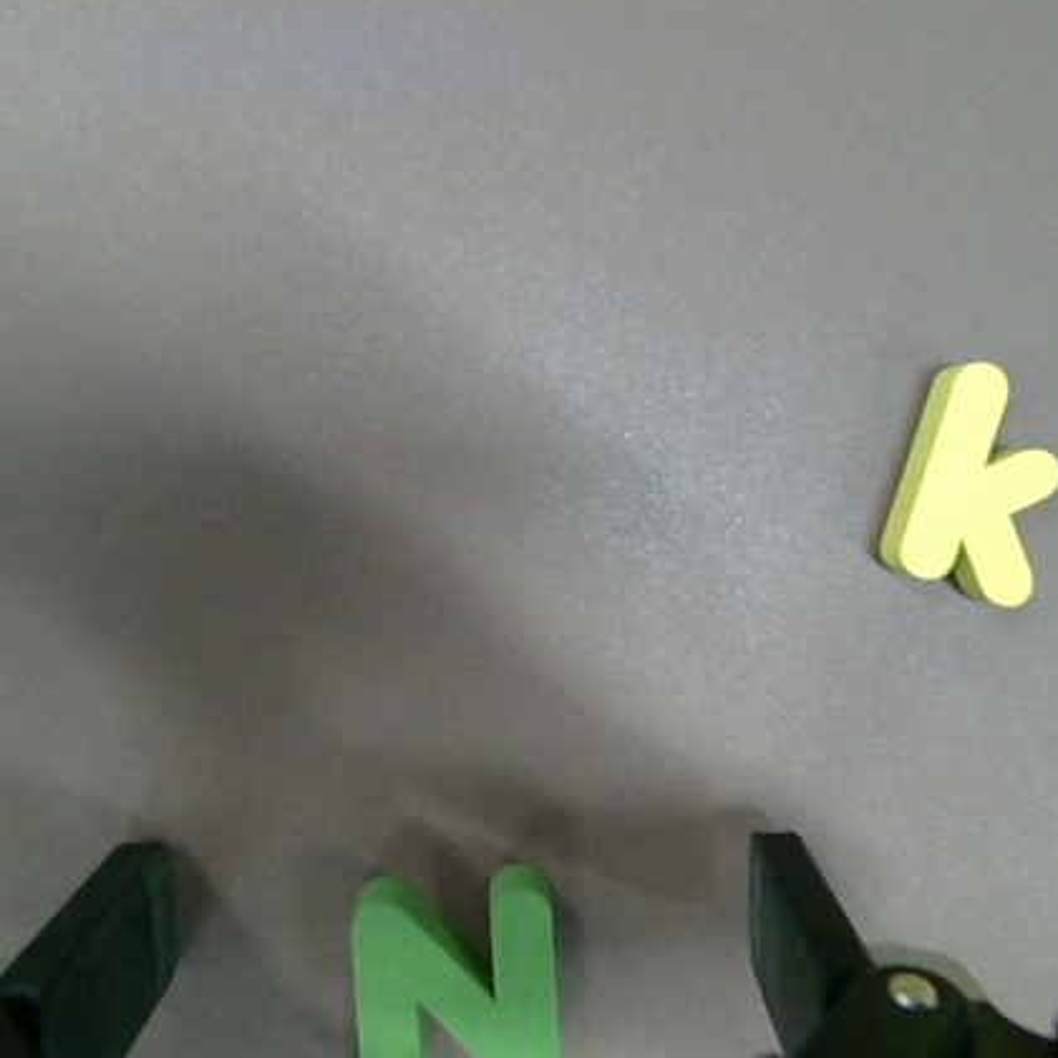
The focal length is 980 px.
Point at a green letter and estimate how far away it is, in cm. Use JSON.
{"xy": [419, 971], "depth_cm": 14.0}
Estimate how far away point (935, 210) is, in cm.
15.0
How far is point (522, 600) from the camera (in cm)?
14.6
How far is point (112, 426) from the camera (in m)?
0.14
